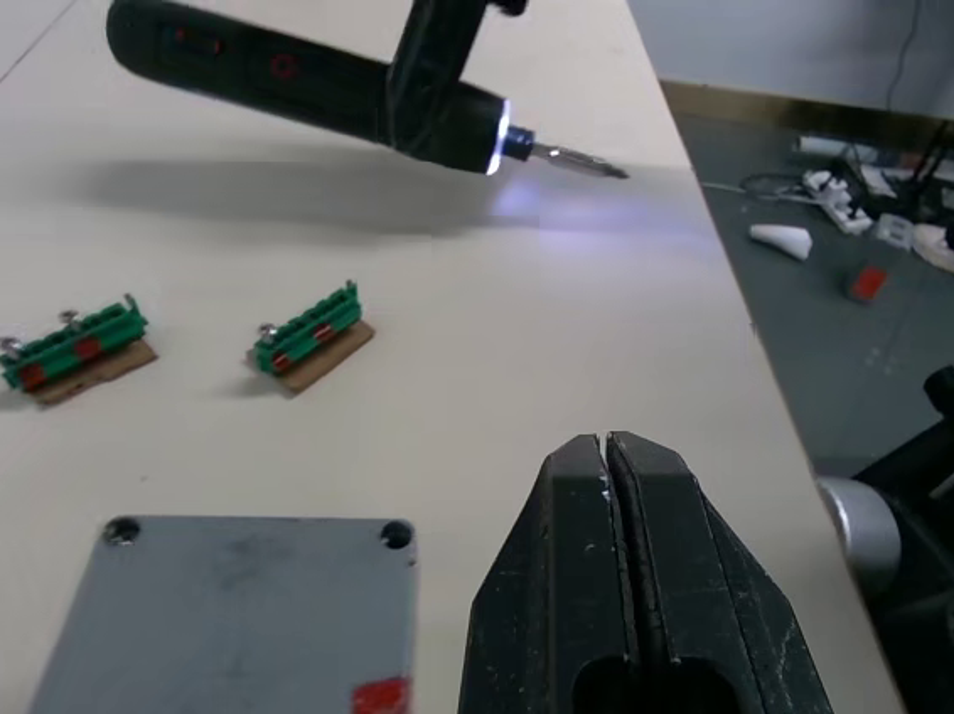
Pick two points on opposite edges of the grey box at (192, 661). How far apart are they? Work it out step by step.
Real size ~ 6.9 cm
Endpoints: (49, 661), (413, 661)
Size in the image = 413 - 49 = 364 px
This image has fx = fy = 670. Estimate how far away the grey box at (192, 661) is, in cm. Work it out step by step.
Depth = focal length * real size / size in the image = 670 * 6.9 / 364 = 12.7 cm
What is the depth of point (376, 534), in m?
0.15
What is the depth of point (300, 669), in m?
0.13
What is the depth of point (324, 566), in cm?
14.4
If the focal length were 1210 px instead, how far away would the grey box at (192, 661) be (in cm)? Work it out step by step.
Depth = focal length * real size / size in the image = 1210 * 6.9 / 364 = 22.9 cm
